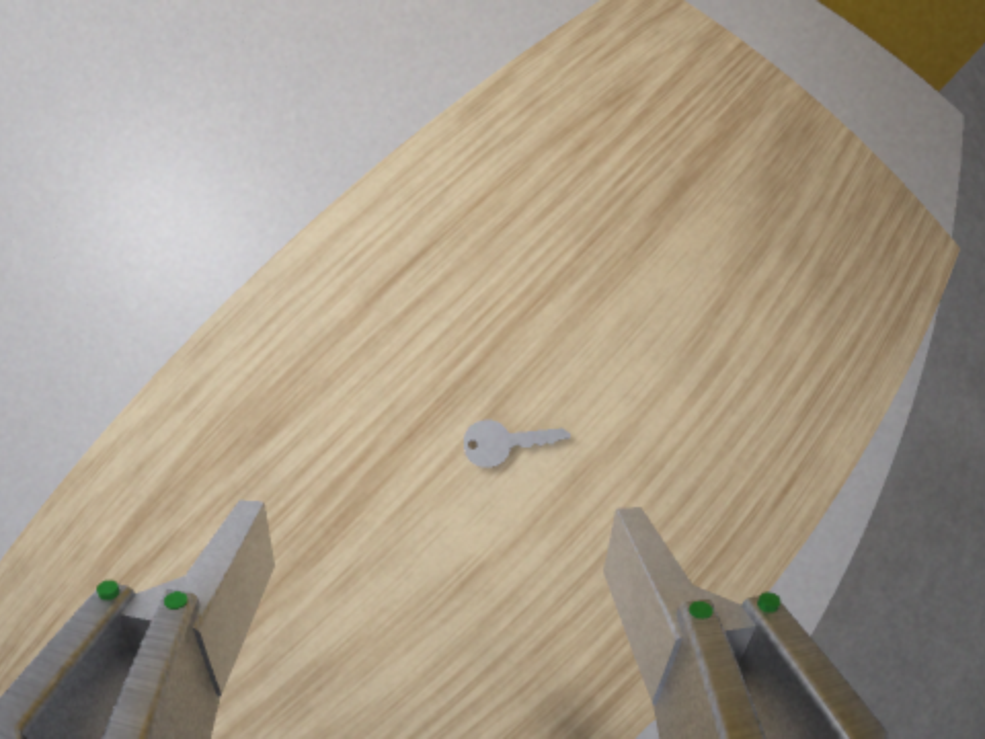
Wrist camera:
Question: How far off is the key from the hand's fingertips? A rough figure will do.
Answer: 10 cm

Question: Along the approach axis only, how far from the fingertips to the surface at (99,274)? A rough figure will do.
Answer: 15 cm

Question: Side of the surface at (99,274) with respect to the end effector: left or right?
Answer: Left

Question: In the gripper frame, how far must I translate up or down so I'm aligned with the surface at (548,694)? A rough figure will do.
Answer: Down: 11 cm

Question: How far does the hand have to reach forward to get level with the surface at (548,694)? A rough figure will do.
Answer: 4 cm

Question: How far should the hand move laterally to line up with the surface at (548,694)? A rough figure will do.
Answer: Right: 4 cm

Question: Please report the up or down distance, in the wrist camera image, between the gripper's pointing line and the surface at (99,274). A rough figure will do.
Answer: Up: 5 cm

